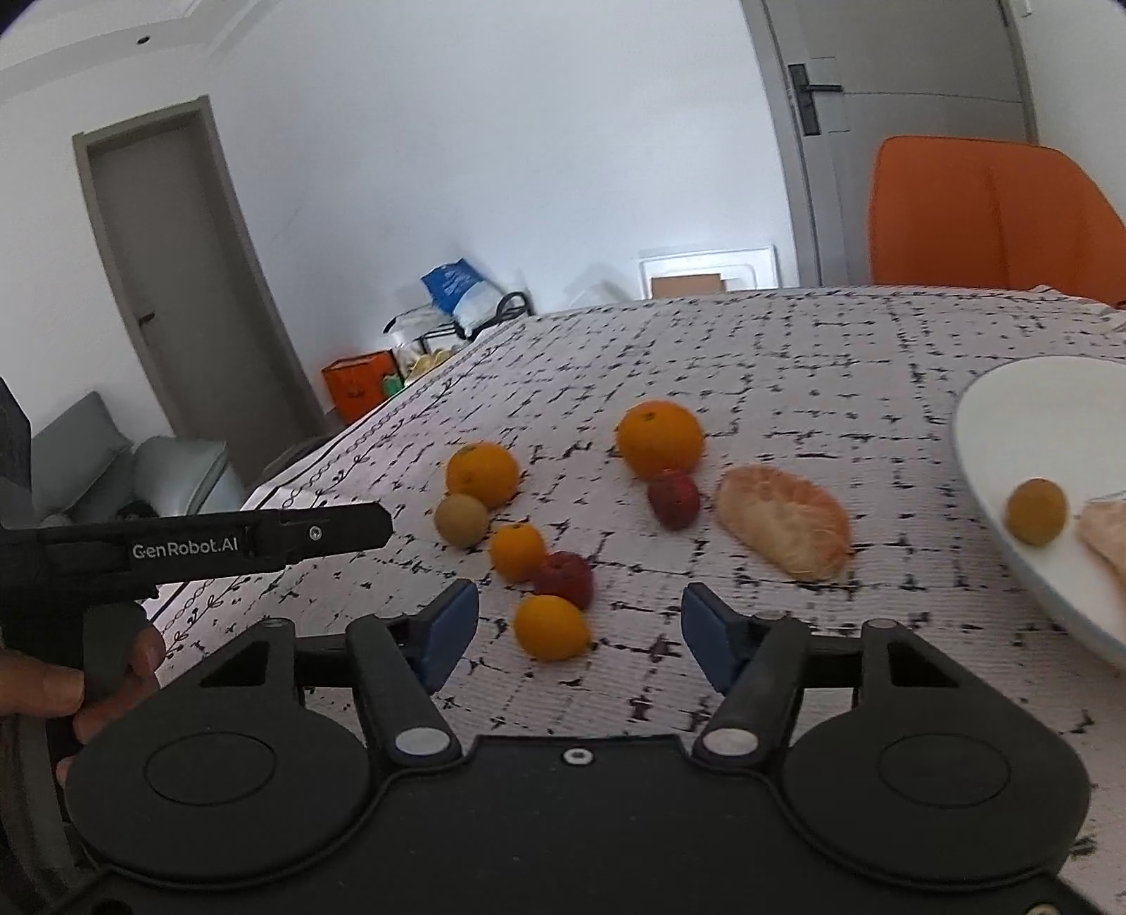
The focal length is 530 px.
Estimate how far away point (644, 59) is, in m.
1.280
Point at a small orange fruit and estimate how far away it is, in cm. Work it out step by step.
Position in the image: (659, 436)
Opposite edges: (617, 445), (702, 431)
Apparent span = √((702 − 617)² + (445 − 431)²) = 86 px
Physical span ≈ 4.2 cm
Distance = focal length × physical span / apparent span = 530 × 4.2 / 86 = 25.9 cm
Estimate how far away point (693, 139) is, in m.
1.392
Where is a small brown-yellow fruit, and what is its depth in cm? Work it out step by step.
Position in the image: (459, 516)
Opposite edges: (444, 540), (478, 500)
Apparent span = √((478 − 444)² + (540 − 500)²) = 52 px
Physical span ≈ 2.6 cm
Distance = focal length × physical span / apparent span = 530 × 2.6 / 52 = 26.5 cm
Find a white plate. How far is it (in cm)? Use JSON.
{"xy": [998, 436], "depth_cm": 17.4}
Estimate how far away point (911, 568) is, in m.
0.167
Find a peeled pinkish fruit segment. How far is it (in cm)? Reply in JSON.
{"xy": [783, 516], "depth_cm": 19.3}
